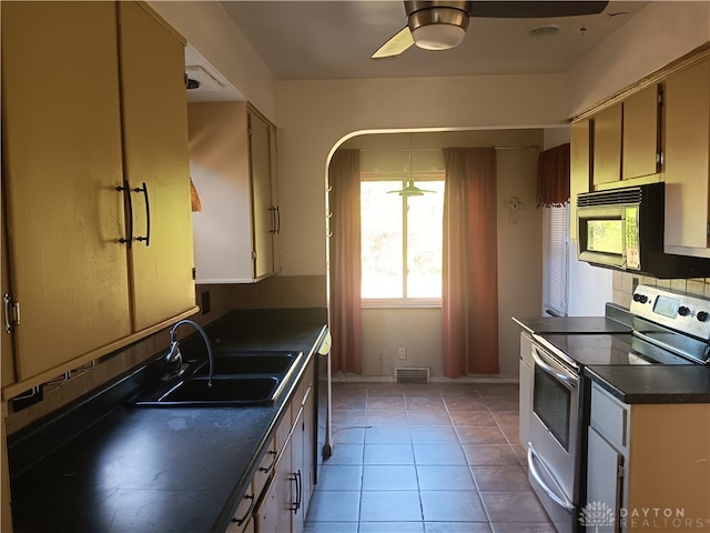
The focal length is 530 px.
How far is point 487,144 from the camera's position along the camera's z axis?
4926 millimetres

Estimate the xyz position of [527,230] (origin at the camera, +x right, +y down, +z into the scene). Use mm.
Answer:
(1629, -340, 4984)

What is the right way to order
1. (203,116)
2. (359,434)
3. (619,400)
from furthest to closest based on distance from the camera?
(359,434) → (203,116) → (619,400)

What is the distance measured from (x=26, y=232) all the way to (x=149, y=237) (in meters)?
0.47

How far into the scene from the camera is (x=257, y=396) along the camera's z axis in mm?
2285

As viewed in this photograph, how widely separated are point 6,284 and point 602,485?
2208mm

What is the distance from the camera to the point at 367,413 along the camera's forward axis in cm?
435

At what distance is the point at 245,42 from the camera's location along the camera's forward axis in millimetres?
2607

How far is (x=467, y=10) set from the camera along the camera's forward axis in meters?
1.63

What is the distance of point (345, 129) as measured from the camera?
3.38 m

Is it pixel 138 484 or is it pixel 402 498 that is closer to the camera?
pixel 138 484

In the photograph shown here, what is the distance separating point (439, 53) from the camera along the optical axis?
2.85 meters

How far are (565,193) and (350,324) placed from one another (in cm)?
223

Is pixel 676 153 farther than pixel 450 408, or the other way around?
pixel 450 408

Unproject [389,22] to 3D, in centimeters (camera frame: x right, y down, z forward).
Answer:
(16, -111, 241)

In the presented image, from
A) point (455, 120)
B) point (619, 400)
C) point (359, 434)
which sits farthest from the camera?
point (359, 434)

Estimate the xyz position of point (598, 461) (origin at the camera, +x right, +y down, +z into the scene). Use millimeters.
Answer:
(1011, 808, 2191)

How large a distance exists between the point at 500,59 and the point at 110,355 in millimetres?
2490

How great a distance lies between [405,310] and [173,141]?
3.72m

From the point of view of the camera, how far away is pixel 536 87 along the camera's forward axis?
10.8 feet

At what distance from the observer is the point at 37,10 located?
1.00 metres

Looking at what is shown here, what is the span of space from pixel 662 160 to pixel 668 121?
159 millimetres

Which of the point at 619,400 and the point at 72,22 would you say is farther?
the point at 619,400
